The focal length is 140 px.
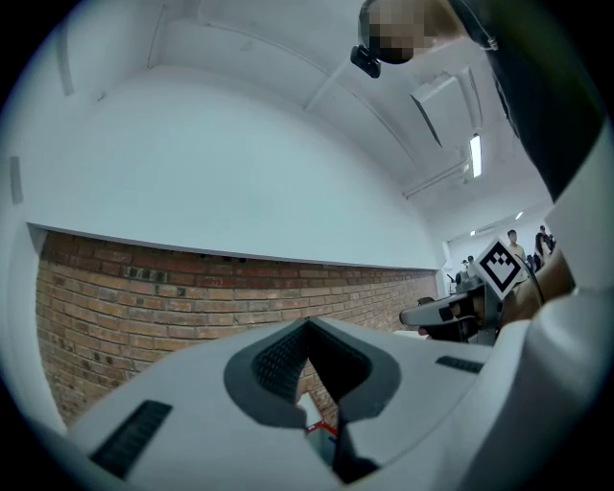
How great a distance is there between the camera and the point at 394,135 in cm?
159.9

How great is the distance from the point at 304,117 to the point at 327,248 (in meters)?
1.381

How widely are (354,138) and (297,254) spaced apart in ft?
6.498

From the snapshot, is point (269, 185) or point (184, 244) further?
point (269, 185)

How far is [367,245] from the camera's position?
43.13 inches

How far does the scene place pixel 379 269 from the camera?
1362mm

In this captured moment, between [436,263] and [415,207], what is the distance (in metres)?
1.497

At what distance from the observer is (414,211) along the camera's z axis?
8.525 ft

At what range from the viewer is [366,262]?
101.7 cm

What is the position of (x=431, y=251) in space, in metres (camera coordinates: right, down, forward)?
(2.778, 0.128, 2.667)

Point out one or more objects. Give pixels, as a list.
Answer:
- red box (323, 427)

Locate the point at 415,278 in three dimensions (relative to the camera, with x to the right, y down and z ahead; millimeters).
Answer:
(1734, 521, 1969)

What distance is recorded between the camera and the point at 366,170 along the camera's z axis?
5.219 feet

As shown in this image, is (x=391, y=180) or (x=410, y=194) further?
(x=410, y=194)

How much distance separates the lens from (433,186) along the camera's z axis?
238.4cm

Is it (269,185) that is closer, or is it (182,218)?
(182,218)

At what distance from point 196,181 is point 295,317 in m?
0.830

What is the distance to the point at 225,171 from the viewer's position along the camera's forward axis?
598 millimetres
